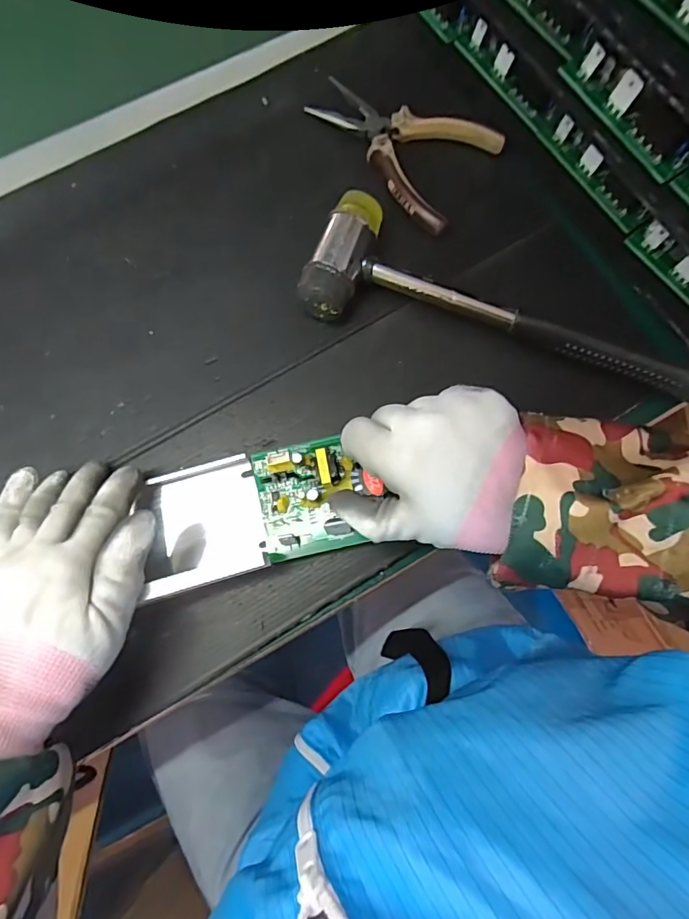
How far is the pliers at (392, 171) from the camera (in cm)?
39.7
